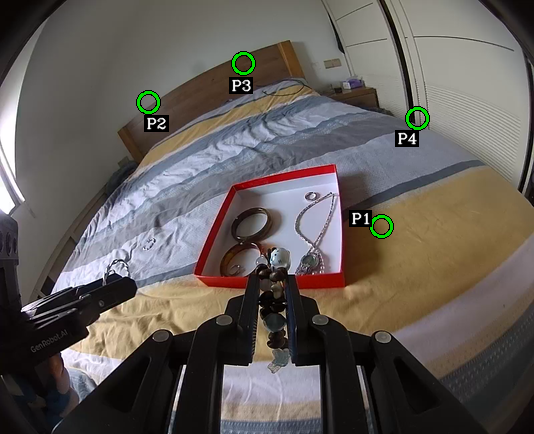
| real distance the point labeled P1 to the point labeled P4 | 137.1 cm |
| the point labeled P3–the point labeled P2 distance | 97.0 cm |
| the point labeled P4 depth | 100.7 cm |
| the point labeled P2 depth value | 144.6 cm |
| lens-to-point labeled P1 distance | 24.7 cm |
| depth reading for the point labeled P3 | 134.2 cm |
